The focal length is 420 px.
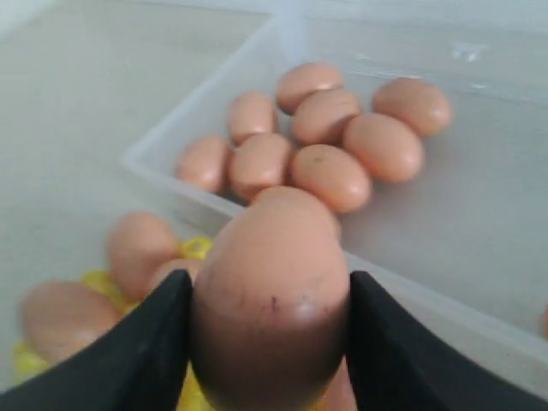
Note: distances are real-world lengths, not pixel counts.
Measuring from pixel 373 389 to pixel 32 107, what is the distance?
576 millimetres

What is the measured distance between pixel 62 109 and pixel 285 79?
0.32m

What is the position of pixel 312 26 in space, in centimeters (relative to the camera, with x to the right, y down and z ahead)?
(4.8, -19.2, 50.5)

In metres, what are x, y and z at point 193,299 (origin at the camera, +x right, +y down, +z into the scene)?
(-0.020, 0.028, 0.105)

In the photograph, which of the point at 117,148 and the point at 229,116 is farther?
the point at 117,148

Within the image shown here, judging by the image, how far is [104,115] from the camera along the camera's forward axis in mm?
484

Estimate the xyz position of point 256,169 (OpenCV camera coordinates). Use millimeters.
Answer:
(-11, -13, 287)

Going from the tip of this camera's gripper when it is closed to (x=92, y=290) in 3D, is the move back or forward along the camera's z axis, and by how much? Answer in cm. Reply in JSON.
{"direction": "forward", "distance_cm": 10.5}

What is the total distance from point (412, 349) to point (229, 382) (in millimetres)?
40

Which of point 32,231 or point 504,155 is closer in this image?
point 504,155

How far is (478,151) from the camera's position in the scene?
303 mm

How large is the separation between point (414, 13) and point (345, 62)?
0.313ft

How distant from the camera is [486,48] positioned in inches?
15.28

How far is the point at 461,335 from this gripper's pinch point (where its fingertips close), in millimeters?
144

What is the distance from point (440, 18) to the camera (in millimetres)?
433

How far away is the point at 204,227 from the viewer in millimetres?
306

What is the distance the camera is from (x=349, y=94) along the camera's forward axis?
12.27 inches

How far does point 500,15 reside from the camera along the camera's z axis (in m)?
0.40

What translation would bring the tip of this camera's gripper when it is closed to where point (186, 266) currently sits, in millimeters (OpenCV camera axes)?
(-42, 7, 87)

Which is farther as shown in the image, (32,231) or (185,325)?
(32,231)

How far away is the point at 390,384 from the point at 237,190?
220mm

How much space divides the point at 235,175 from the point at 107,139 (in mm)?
217

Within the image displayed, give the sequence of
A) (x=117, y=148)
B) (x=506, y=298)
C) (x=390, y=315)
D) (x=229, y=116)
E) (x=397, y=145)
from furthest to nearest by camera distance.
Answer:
1. (x=117, y=148)
2. (x=229, y=116)
3. (x=397, y=145)
4. (x=506, y=298)
5. (x=390, y=315)

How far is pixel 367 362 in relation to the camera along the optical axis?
0.10 metres

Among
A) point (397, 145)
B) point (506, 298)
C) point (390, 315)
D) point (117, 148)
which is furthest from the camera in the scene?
point (117, 148)

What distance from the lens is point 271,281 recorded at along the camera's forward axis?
9.4 cm

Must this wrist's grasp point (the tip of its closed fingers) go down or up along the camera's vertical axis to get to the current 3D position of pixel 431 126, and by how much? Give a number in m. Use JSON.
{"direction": "up", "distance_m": 0.073}
